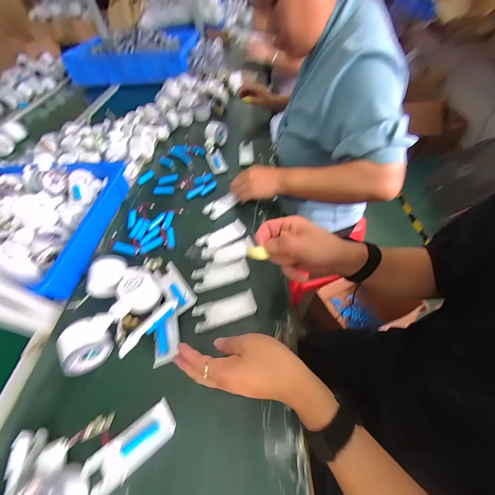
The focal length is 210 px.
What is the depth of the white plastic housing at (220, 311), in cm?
36.7
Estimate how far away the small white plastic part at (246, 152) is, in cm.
63.8
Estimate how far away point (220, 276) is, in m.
0.408
